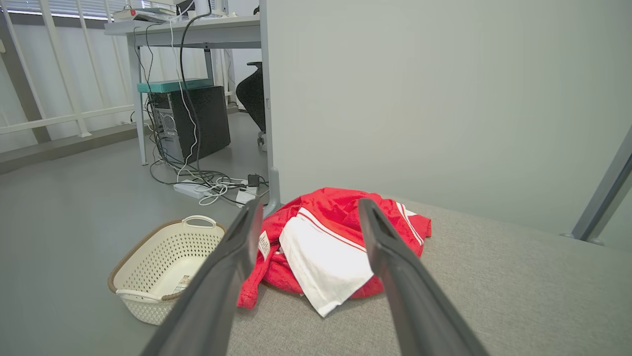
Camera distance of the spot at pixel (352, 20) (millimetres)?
668 mm
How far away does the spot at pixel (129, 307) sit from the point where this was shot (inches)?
23.4 in
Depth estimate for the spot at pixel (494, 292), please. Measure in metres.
0.294 m
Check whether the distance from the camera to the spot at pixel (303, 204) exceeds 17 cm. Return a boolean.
True
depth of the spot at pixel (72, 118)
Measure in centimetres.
150.3 cm
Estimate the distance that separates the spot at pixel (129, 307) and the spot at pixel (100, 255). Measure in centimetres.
43.7 cm
